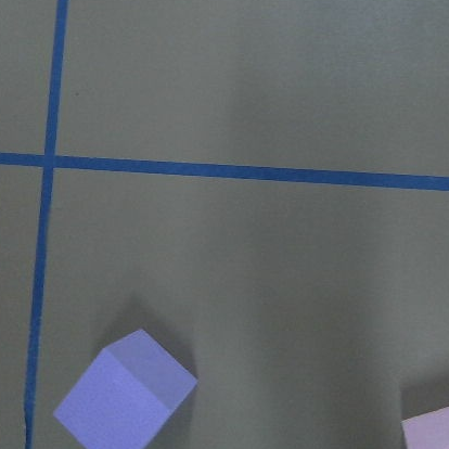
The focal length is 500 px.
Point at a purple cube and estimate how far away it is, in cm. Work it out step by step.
Location: (120, 402)
Edge pixels: (88, 367), (159, 426)
Apparent size = √((159 - 88)² + (426 - 367)²) = 92 px
Actual size ≈ 6.5 cm
Distance from the camera = focal length · actual size / apparent size = 500 · 6.5 / 92 = 35.3 cm
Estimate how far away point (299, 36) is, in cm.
39.5
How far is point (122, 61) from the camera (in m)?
0.419
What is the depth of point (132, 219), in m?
0.410
